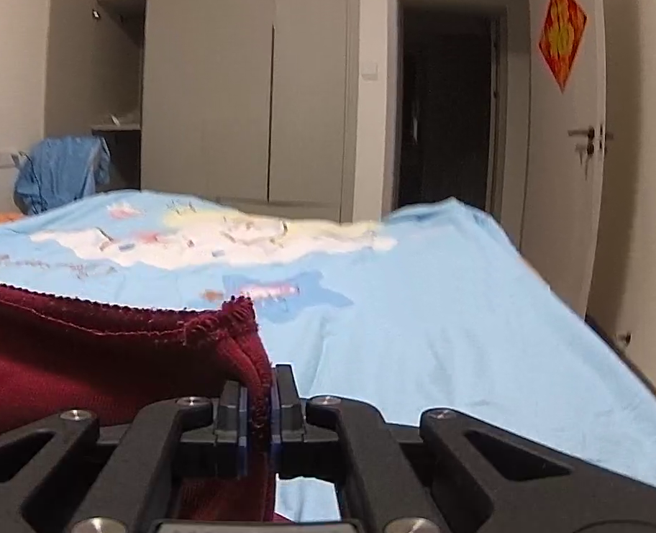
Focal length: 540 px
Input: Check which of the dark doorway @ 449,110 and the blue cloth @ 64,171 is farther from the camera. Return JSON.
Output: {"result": "dark doorway"}
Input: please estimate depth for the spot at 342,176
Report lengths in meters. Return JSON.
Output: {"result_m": 3.03}
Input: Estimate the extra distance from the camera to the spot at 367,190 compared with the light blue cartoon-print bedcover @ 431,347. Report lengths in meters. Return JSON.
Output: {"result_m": 2.32}
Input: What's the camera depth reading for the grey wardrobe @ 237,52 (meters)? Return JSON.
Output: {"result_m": 2.95}
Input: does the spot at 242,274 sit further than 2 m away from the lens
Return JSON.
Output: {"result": false}
